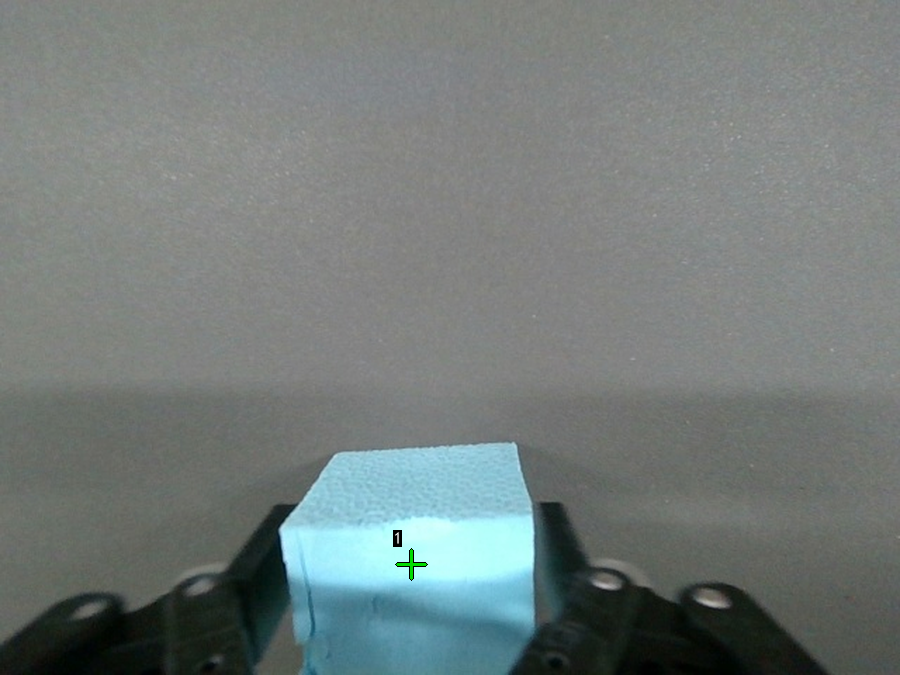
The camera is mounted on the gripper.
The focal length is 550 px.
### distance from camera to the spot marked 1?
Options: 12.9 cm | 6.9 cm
12.9 cm

